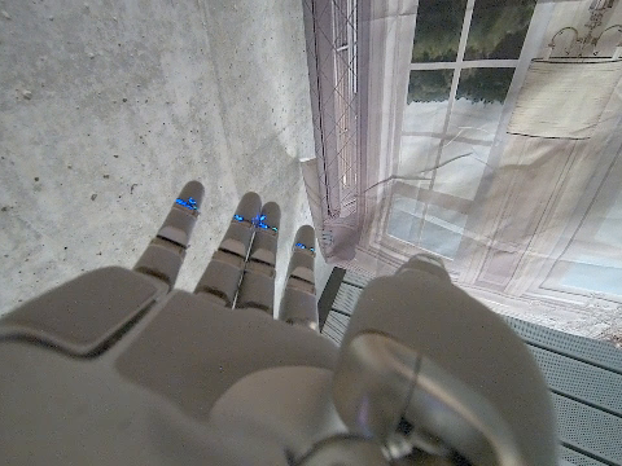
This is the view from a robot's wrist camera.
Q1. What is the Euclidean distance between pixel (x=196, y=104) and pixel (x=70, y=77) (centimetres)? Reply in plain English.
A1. The distance of pixel (x=196, y=104) from pixel (x=70, y=77) is about 19.4 cm.

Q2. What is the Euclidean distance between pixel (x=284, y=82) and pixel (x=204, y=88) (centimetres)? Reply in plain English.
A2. The distance of pixel (x=284, y=82) from pixel (x=204, y=88) is about 29.9 cm.

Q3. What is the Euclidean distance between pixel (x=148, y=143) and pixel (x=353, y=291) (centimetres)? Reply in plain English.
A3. The distance of pixel (x=148, y=143) from pixel (x=353, y=291) is about 141.9 cm.

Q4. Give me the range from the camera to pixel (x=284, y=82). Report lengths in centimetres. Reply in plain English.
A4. From where the picture was taken, pixel (x=284, y=82) is about 73.3 cm away.

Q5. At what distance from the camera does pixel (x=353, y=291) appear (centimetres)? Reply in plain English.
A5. From the lens, pixel (x=353, y=291) is about 167.2 cm away.

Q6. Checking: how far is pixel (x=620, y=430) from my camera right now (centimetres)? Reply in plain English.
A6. Measured from the camera, pixel (x=620, y=430) is 120.1 cm away.

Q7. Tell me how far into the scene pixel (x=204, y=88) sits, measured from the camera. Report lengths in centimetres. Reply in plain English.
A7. The depth of pixel (x=204, y=88) is 48.6 cm.

